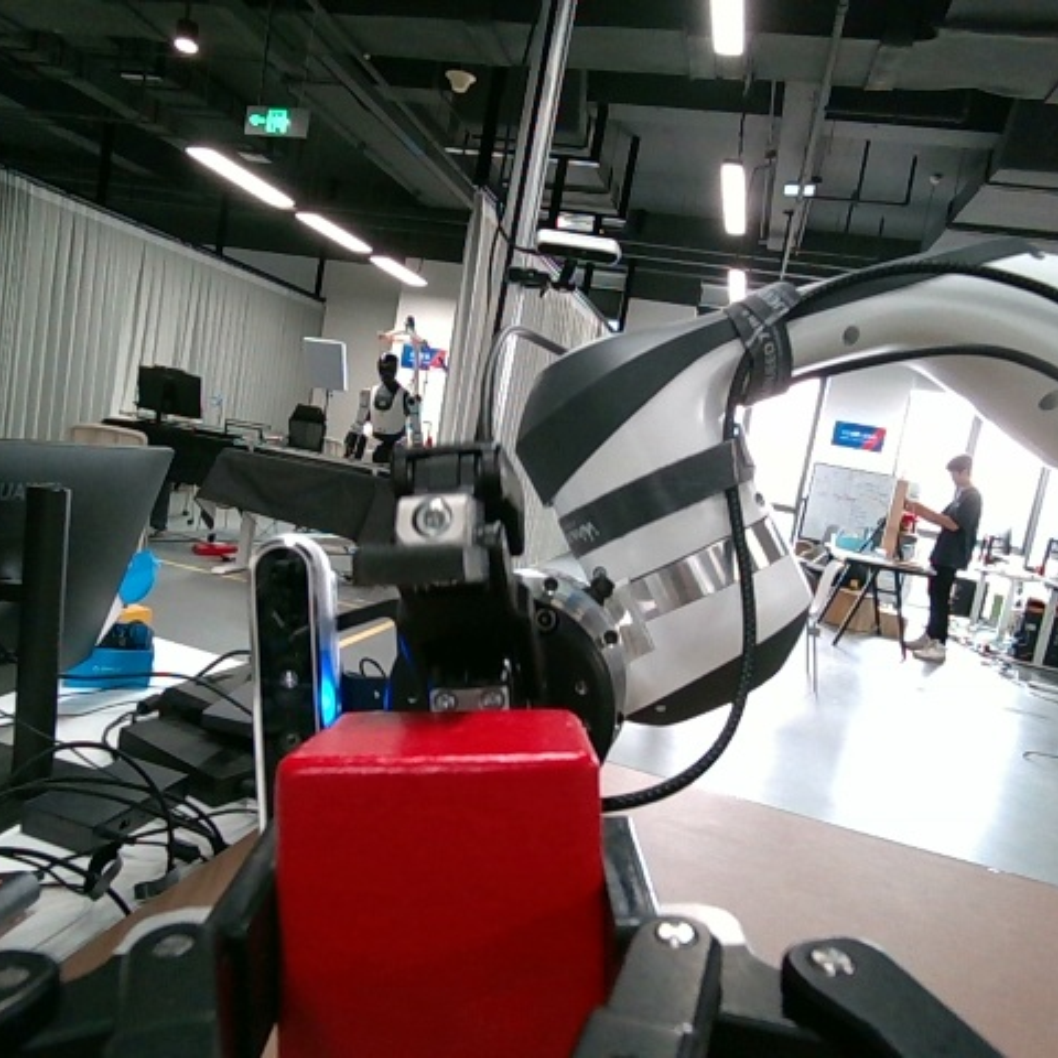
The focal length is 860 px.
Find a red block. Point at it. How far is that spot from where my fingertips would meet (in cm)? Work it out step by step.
Where the fingertips would meet: at (451, 861), depth ≈ 16.4 cm
Red block: at (441, 882), depth ≈ 12.7 cm
Forward = object depth - fingertip depth = 12.7 - 16.4 = -3.7 cm
Right of the fingertips ≈ 0.1 cm
Down from the fingertips ≈ -1.1 cm
Straight-line distance = sqrt(forward^2 + right^2 + down^2) = sqrt((-3.7)^2 + 0.1^2 + (-1.1)^2) = 3.9 cm
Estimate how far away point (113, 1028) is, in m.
0.097
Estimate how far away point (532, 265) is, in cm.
122.6
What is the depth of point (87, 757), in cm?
98.3
